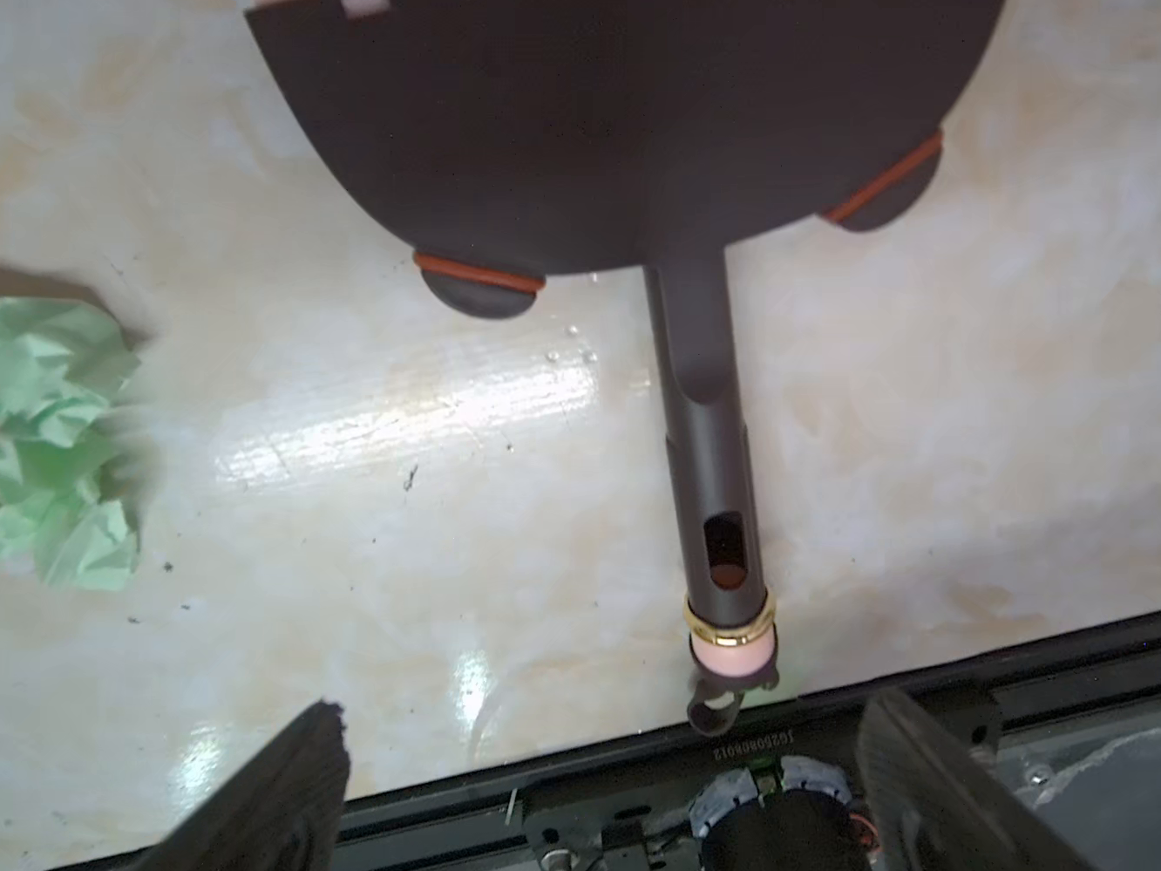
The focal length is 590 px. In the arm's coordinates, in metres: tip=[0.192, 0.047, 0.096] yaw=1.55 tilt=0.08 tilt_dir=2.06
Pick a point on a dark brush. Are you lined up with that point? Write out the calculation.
Dark brush: at (632, 104)
Going straight down, the gripper lands at: (575, 438)
Offset right in the image ≈ 0.010 m
Offset up in the image ≈ 0.086 m
Image right, in the arm's axes = (cos(yaw), sin(yaw)) = (cos(1.55), sin(1.55)) = (0.021, 1.000)
Image up, in the arm's axes = (-sin(yaw), cos(yaw)) = (-1.000, 0.021)
Move = offset right × image right + offset up × image up = 0.010 × (0.021, 1.000) + 0.086 × (-1.000, 0.021) = (-0.086, 0.012) m
New position = tip + move = (0.192, 0.047) + (-0.086, 0.012) = (0.106, 0.059) m
Length of the move = √((-0.086)² + 0.012²) = 0.087 m
Lined up (within 0.02 m)? 0.087 ≥ 0.02, so no
